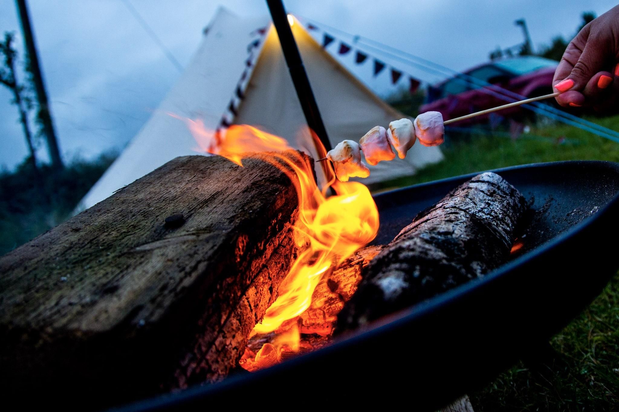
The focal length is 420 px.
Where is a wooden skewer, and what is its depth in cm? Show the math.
Position in the image: (491, 111)
Opposite edges: (316, 161), (558, 92)
Apparent size = √((558 - 316)² + (161 - 92)²) = 252 px
Real size ≈ 25.5 cm
Distance = focal length × real size / apparent size = 420 × 25.5 / 252 = 42.5 cm
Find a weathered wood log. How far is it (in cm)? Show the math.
Position in the image: (440, 250)
Opposite edges: (336, 328), (518, 193)
Apparent size = √((518 - 336)² + (328 - 193)²) = 227 px
Real size ≈ 19.5 cm
Distance = focal length × real size / apparent size = 420 × 19.5 / 227 = 36.1 cm
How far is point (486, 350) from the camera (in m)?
0.30
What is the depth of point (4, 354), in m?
0.30
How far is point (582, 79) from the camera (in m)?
0.48
